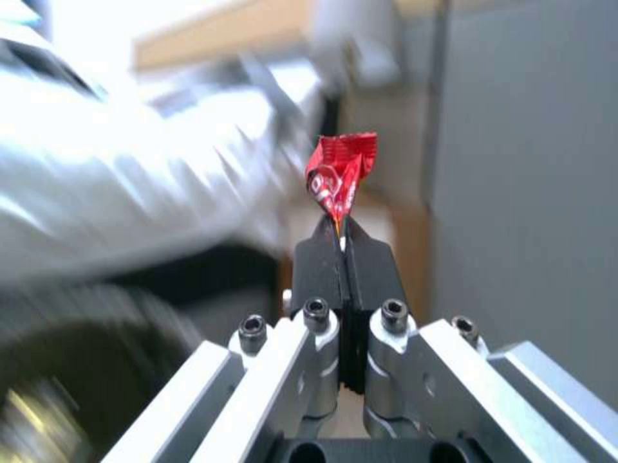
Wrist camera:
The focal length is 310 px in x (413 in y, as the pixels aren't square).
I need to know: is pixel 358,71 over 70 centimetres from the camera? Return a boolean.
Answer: true
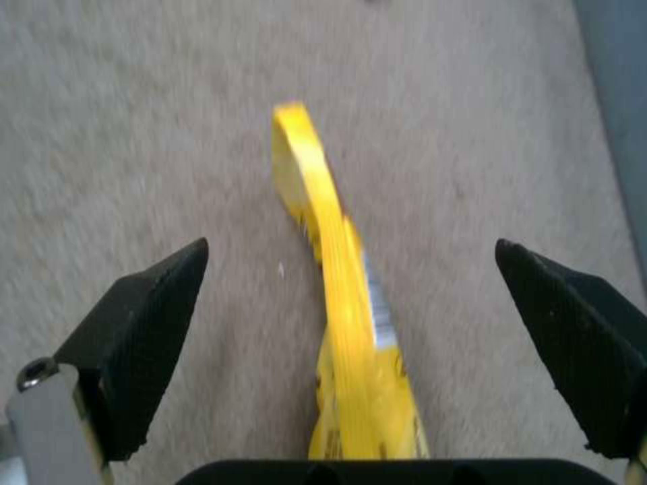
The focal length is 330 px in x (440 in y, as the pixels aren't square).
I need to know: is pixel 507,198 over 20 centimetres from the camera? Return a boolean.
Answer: true
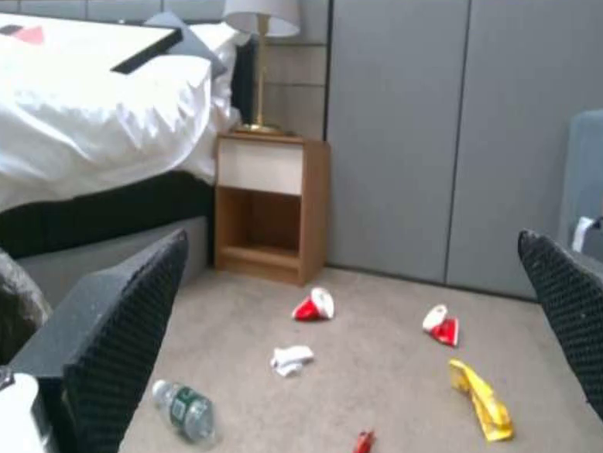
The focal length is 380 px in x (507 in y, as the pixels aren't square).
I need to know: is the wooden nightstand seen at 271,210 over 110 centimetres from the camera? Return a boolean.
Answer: true
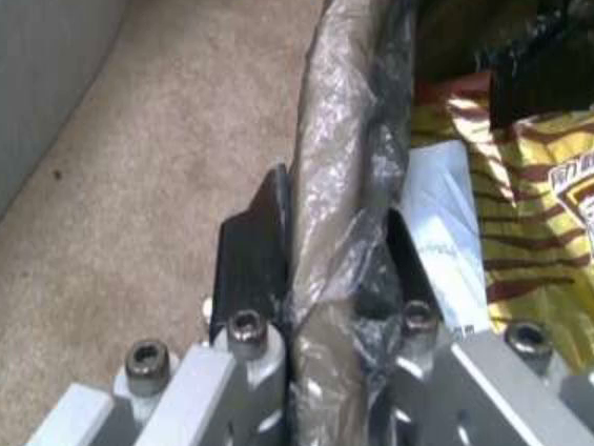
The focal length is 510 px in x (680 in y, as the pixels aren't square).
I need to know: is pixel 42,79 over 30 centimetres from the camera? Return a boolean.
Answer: true
